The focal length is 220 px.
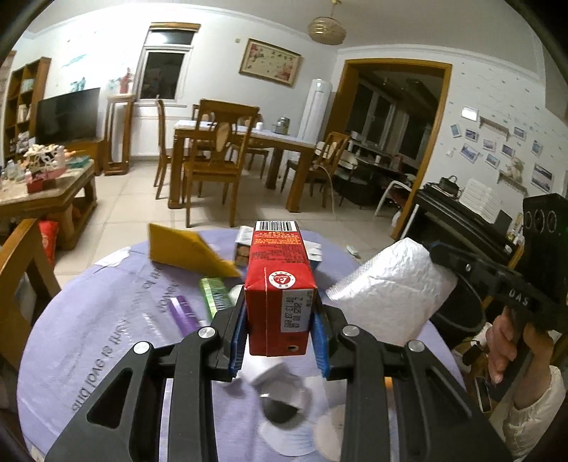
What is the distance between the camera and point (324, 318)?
0.283 feet

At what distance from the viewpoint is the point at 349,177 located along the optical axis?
9.385 feet

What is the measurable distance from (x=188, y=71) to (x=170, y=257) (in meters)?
3.464

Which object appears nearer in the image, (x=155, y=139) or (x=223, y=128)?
(x=223, y=128)

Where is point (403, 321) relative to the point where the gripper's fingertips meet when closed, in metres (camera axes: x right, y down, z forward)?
(0.098, 0.032, 0.012)

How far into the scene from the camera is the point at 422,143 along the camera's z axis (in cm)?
408.6

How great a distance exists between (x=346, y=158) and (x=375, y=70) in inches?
73.78

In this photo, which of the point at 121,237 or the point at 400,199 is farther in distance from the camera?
the point at 400,199

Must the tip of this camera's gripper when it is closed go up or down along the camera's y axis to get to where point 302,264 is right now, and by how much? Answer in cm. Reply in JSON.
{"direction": "up", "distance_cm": 2.2}

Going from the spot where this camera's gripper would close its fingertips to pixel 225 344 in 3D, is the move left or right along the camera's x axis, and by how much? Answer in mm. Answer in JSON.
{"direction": "left", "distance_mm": 19}

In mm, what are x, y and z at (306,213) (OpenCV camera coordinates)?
(311, -273, 2480)

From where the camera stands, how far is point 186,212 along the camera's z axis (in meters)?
1.623

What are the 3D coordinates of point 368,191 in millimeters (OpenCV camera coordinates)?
(1421, -721, 3210)

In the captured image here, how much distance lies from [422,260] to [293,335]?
5.08 inches

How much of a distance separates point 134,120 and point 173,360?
3491 millimetres

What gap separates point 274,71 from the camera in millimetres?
2809

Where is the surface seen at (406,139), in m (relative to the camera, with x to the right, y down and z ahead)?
(3.124, -2.382, 4.298)

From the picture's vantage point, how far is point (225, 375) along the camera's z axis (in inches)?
2.41

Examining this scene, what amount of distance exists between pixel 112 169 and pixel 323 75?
3.769m

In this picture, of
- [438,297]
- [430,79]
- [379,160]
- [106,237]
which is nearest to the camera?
[438,297]

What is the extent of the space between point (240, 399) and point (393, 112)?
18.641ft

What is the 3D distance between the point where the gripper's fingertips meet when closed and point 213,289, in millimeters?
139

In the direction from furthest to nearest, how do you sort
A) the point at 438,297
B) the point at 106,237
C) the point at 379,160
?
the point at 379,160 > the point at 106,237 > the point at 438,297

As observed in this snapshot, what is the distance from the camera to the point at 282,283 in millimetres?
88

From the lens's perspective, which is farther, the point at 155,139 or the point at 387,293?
the point at 155,139

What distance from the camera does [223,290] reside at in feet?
0.800

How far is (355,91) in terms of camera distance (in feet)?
10.622
